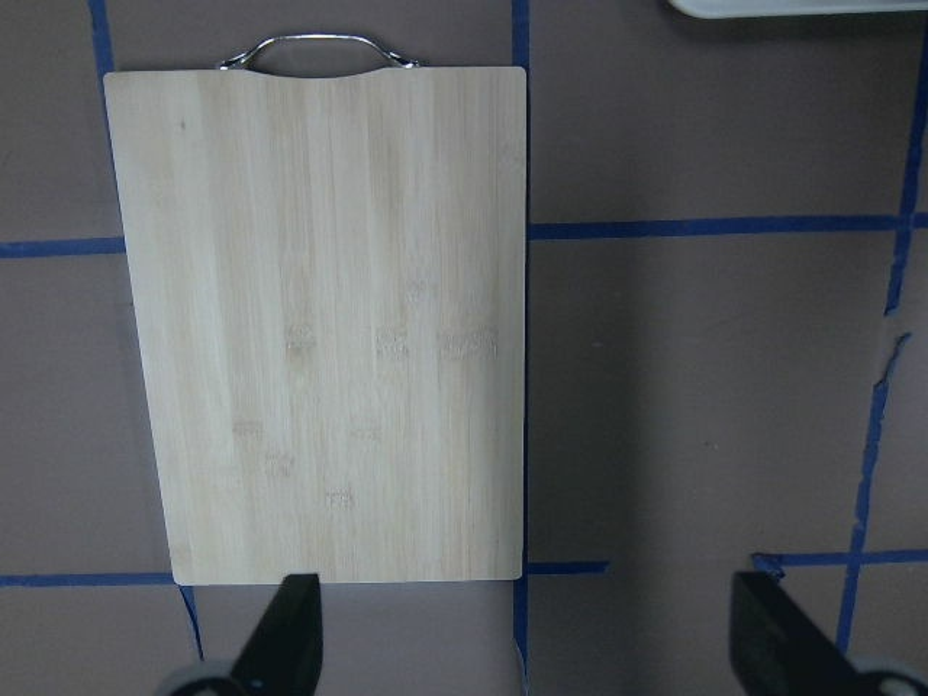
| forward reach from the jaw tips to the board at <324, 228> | 26 cm |
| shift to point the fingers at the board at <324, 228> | left: 10 cm; up: 10 cm |
